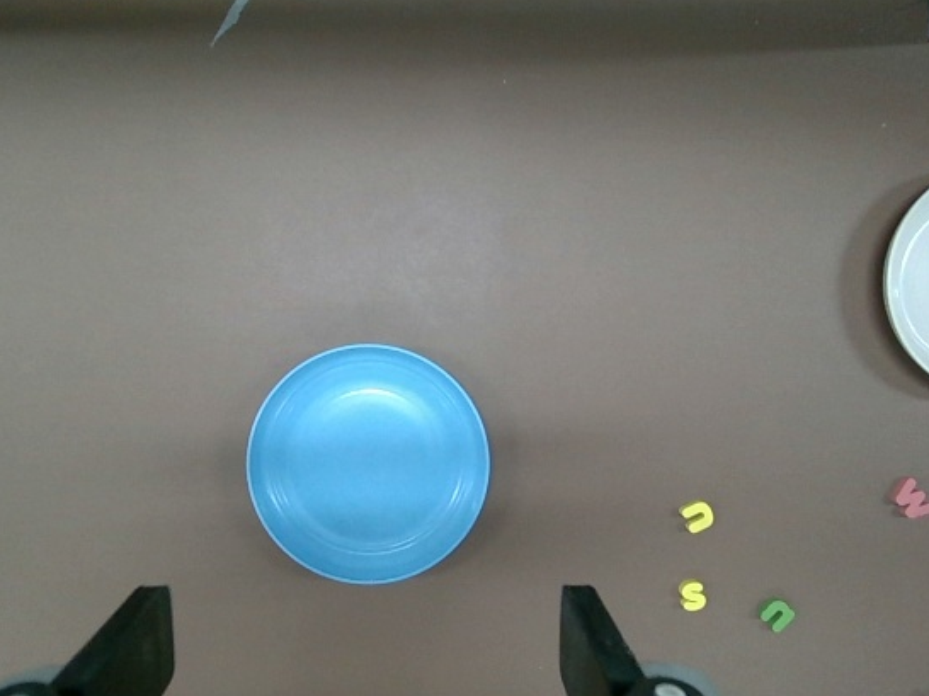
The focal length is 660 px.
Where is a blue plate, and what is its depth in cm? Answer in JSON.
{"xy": [368, 444], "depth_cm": 55.8}
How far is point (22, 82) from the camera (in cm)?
55.3
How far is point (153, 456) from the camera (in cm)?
56.2
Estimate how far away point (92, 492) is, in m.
0.562
